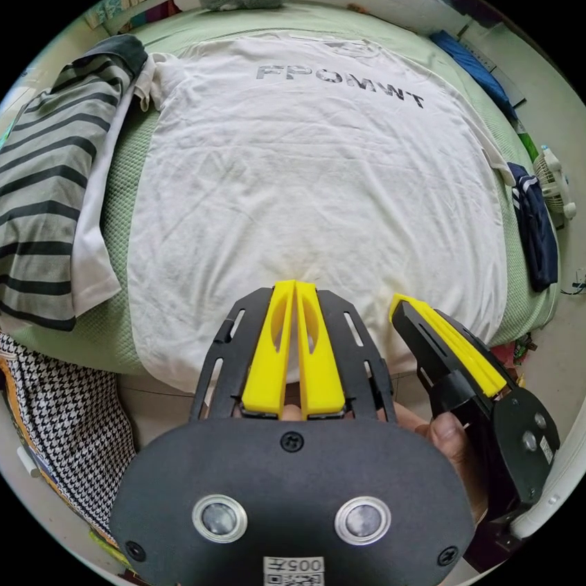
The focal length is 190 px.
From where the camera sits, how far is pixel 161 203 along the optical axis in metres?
0.180

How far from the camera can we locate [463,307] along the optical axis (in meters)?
0.205

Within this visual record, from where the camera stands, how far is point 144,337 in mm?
186

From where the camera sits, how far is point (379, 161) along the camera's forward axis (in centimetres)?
19.6

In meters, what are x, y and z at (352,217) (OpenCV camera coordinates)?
(0.063, -0.080, 0.194)

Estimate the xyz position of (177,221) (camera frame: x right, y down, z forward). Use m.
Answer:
(-0.125, -0.078, 0.182)

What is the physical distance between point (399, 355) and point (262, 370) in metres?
0.193

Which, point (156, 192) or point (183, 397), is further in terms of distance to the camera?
point (183, 397)

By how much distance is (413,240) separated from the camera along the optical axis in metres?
0.198

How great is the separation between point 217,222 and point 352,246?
5.53 inches

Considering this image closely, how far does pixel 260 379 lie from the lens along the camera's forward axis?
0.070 m

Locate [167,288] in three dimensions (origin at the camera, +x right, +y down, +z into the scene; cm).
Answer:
(-13.2, -0.5, 18.2)

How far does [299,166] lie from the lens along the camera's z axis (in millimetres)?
192

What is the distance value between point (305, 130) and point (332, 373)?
0.856ft

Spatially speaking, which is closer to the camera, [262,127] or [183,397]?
[262,127]

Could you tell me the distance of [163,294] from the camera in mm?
182

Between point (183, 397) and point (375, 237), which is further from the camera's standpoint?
point (183, 397)

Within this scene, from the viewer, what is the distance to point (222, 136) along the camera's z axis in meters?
0.183

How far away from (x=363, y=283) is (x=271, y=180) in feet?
0.481

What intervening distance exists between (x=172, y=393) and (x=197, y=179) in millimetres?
867

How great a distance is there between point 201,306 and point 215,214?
9.6 centimetres
